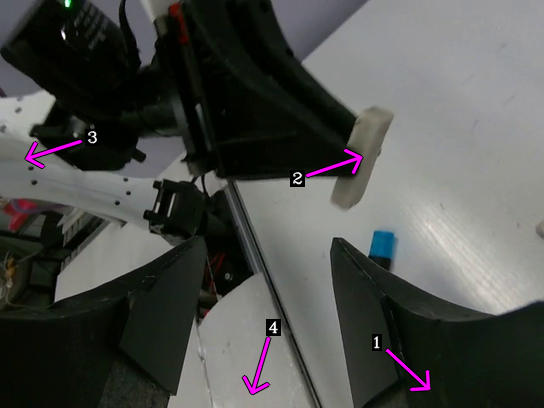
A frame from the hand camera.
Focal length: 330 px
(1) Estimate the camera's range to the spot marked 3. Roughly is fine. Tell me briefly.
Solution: Depth: 335 mm.
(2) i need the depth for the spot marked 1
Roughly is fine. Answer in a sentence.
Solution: I'd say 56 mm.
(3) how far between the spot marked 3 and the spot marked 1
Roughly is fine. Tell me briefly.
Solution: Straight line: 404 mm.
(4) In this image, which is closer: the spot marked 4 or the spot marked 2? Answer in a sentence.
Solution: The spot marked 2 is in front.
